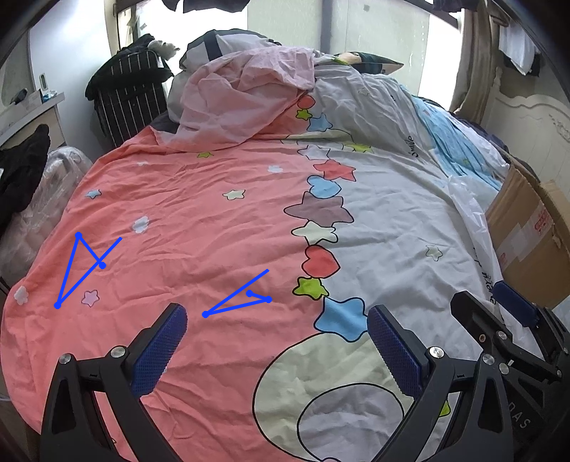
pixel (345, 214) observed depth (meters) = 0.308
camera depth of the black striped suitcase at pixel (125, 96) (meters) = 0.531
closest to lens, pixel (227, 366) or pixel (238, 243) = pixel (227, 366)
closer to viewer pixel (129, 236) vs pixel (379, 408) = pixel (379, 408)
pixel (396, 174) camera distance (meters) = 0.392
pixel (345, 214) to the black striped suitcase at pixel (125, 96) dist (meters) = 0.872
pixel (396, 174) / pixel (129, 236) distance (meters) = 0.502
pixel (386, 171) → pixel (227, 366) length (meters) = 0.436
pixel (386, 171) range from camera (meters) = 0.395
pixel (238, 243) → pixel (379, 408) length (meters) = 0.244
